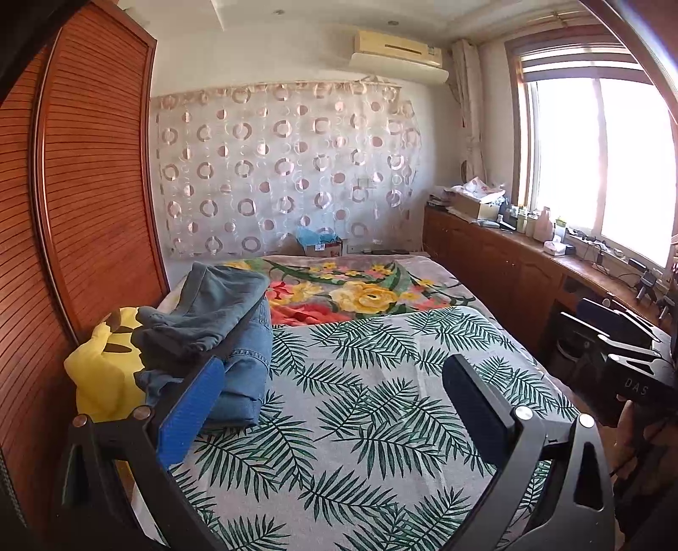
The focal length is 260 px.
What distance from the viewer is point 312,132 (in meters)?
1.803

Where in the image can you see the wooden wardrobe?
[89,204]

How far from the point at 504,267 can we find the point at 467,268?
369mm

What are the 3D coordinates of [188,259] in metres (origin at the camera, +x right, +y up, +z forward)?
(-1.250, 0.224, 2.020)

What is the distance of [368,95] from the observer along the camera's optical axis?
1726 mm

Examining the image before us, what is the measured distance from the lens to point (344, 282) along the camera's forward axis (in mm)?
1295

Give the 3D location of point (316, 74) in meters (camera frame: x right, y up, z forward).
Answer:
(-0.128, 1.688, 1.602)

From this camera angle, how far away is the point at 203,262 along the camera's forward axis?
205.8 cm

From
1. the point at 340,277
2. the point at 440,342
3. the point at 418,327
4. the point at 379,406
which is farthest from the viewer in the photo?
the point at 340,277

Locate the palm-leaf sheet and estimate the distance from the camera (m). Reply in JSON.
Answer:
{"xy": [373, 407], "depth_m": 0.343}

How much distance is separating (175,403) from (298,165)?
82.06 inches

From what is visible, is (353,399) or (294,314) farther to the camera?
(294,314)

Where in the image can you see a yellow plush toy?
(100, 377)

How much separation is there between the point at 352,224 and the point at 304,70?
4.616 feet

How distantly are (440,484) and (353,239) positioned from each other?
207.1 centimetres

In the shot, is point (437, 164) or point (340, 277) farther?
point (437, 164)

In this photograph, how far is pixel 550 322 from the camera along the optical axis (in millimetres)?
1069

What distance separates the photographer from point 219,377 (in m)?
0.104

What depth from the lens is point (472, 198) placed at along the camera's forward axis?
163.1cm

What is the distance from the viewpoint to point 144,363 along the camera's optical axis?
261mm
